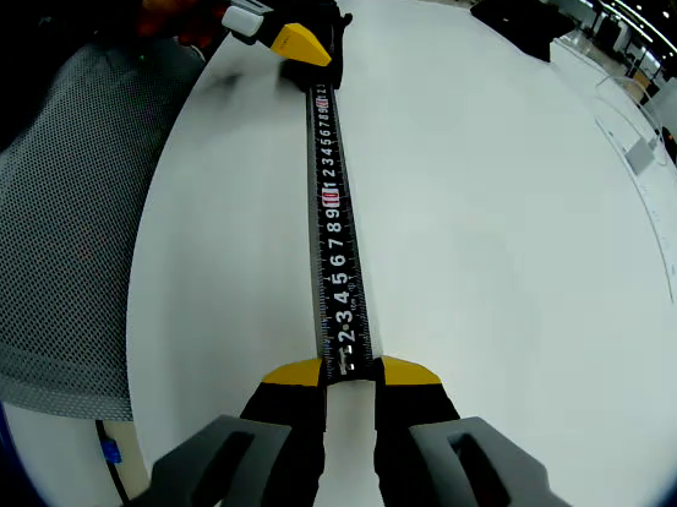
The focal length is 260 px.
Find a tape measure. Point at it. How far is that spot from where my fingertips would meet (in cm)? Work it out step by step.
Where the fingertips would meet: at (359, 348), depth ≈ 12.5 cm
Tape measure: at (347, 354), depth ≈ 10.7 cm
Forward = object depth − fingertip depth = 10.7 − 12.5 = -1.8 cm
Right of the fingertips ≈ -0.6 cm
Down from the fingertips ≈ -0.6 cm
Total distance = √(forward² + right² + down²) = √((-1.8)² + (-0.6)² + (-0.6)²) = 2.0 cm
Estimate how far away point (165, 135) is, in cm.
21.9
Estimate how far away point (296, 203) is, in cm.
16.2
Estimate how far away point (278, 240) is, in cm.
15.0
